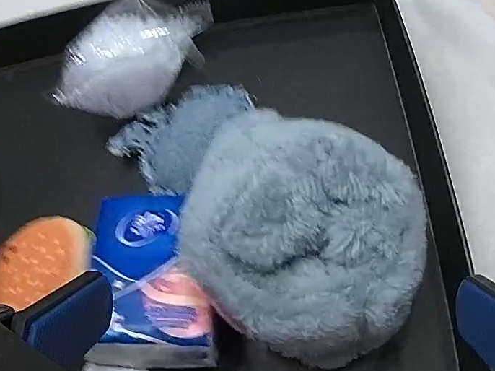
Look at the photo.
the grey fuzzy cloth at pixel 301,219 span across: 7.7cm.
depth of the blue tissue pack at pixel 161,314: 17.0cm.
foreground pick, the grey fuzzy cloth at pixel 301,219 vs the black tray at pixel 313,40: The grey fuzzy cloth.
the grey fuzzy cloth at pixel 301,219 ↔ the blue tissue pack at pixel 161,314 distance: 5.9cm.
